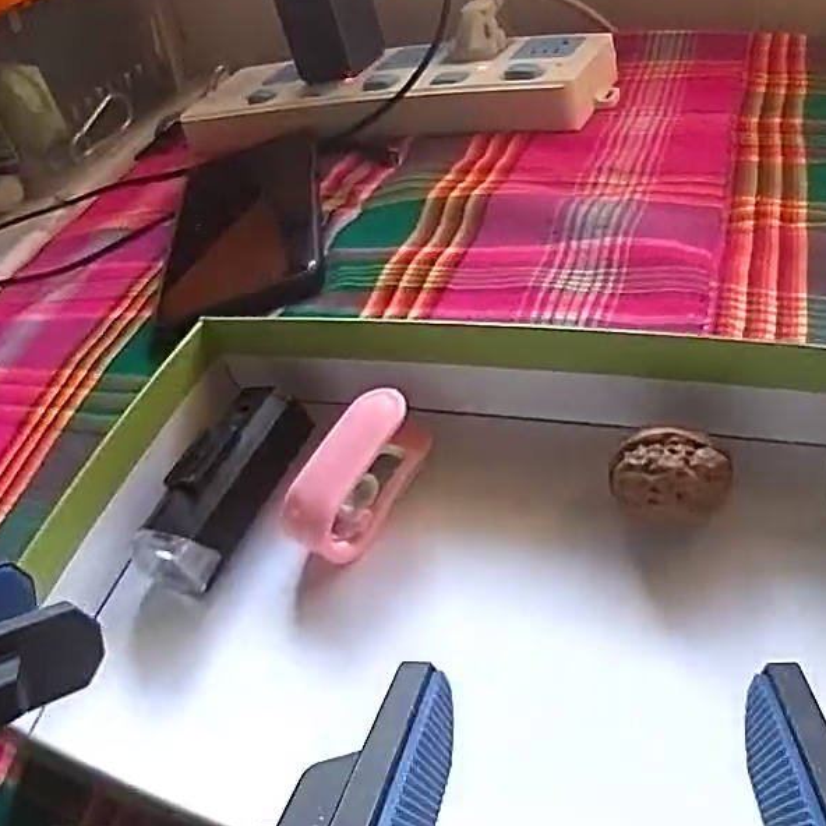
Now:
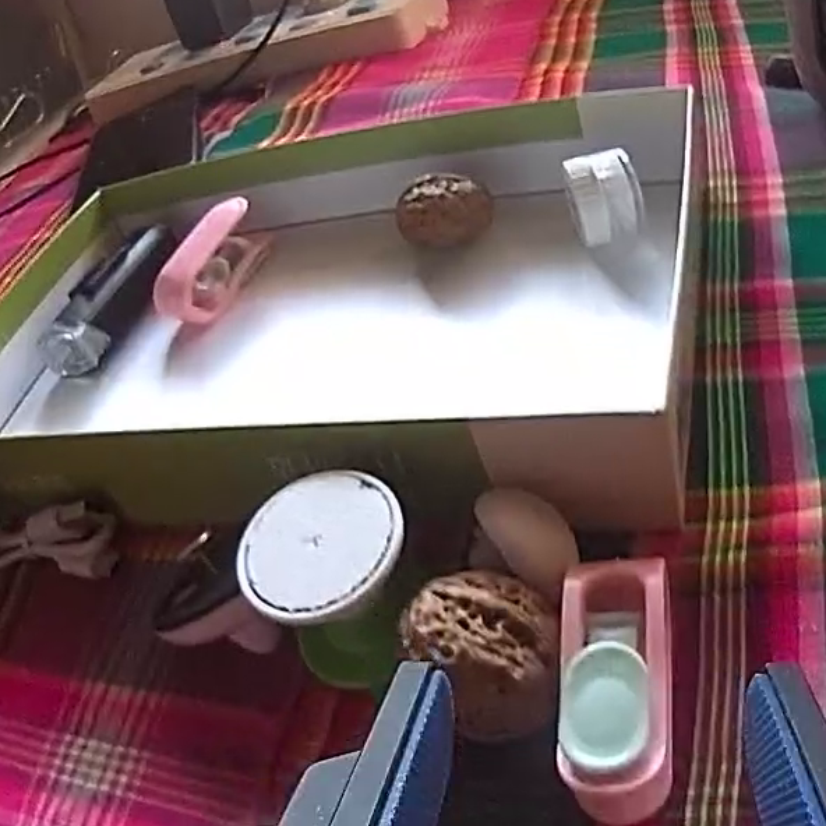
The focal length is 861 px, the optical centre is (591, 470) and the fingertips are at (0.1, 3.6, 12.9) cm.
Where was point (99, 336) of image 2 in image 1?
[207, 555]
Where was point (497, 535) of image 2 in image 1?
out of view
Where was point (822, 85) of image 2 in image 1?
out of view
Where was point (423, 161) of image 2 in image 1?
[638, 385]
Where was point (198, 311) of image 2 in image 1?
[339, 545]
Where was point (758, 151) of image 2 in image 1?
out of view
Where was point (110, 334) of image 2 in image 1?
[221, 549]
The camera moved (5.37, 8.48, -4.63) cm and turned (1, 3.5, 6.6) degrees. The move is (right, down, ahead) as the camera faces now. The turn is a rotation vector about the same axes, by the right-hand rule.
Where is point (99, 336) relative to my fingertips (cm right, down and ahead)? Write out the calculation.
Same point in image 1: (207, 555)
Lens distortion: too large to triangulate
Depth by eye ≈ 25.5 cm
Right of the camera ≈ -16.7 cm
Down from the camera ≈ -4.5 cm
Offset = (right, down, depth) − fingertips = (-16.7, -4.5, 25.5) − (0.1, 3.6, 12.9) = (-16.8, -8.1, 12.6) cm
Between the fingers? no
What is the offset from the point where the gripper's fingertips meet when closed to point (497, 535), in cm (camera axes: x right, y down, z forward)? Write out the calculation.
Same point in image 1: out of view, so can't triangulate
Depth by eye ≈ 15.8 cm
Right of the camera = (x − centre x) × depth ÷ focal length = (497 − 591) × 15.8 ÷ 861 = -1.7 cm
Down from the camera = (y − centre y) × depth ÷ focal length = (535 − 470) × 15.8 ÷ 861 = 1.2 cm
Offset = (right, down, depth) − fingertips = (-1.7, 1.2, 15.8) − (0.1, 3.6, 12.9) = (-1.8, -2.4, 2.9) cm
Between the fingers? no
